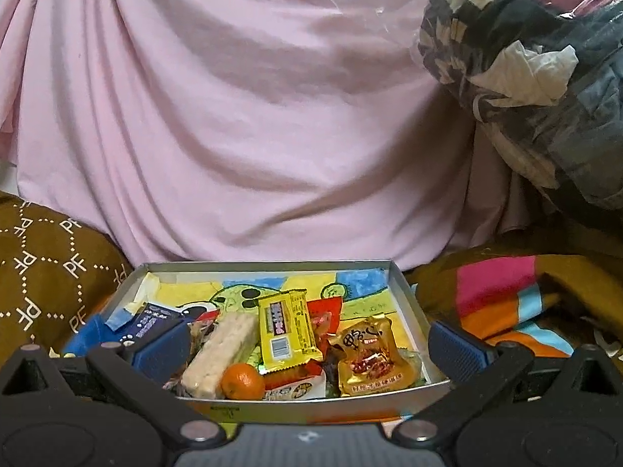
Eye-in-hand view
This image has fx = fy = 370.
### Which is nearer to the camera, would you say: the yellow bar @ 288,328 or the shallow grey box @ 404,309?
yellow bar

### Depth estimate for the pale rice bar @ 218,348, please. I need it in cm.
32.7

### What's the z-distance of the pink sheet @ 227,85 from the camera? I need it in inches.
20.7

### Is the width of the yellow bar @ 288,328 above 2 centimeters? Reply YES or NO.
YES

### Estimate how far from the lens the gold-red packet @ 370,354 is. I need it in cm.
31.0

